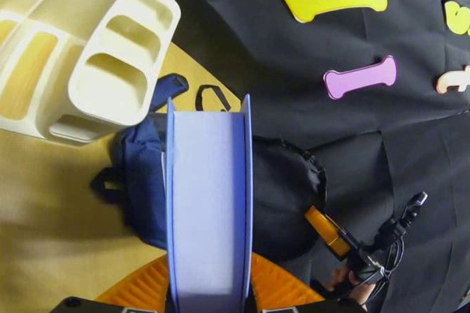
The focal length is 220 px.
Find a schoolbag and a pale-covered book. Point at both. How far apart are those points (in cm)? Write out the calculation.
Schoolbag: at (284, 200), depth ≈ 35.8 cm
Pale-covered book: at (208, 214), depth ≈ 10.0 cm
Offset in the image plane ≈ 13.2 cm
Depth offset = 35.8 − 10.0 = 25.8 cm
Straight-line distance = √(offset in the image plane² + depth offset²) = √(13.2² + 25.8²) = 29.0 cm
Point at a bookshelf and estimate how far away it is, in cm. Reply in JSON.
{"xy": [45, 45], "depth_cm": 21.1}
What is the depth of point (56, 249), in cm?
21.5
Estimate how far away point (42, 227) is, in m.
0.206
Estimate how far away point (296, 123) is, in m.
0.799
